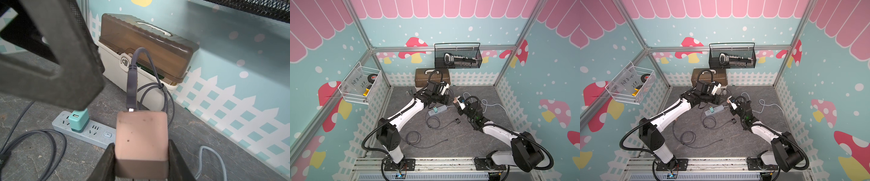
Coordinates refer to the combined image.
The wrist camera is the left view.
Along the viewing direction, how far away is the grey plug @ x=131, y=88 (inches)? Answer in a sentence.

The grey plug @ x=131, y=88 appears at a camera distance of 3.9 inches.

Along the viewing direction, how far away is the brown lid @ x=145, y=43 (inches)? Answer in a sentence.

The brown lid @ x=145, y=43 appears at a camera distance of 12.2 inches.

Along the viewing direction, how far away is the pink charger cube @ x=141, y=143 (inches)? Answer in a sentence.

The pink charger cube @ x=141, y=143 appears at a camera distance of 3.3 inches.

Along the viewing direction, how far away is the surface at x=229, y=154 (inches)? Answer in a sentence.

The surface at x=229, y=154 appears at a camera distance of 15.2 inches.

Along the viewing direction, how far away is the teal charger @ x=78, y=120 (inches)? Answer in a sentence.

The teal charger @ x=78, y=120 appears at a camera distance of 9.3 inches.

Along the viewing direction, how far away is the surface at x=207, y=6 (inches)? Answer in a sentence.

The surface at x=207, y=6 appears at a camera distance of 14.2 inches.

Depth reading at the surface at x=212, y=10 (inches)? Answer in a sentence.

The surface at x=212, y=10 is at a depth of 14.1 inches.

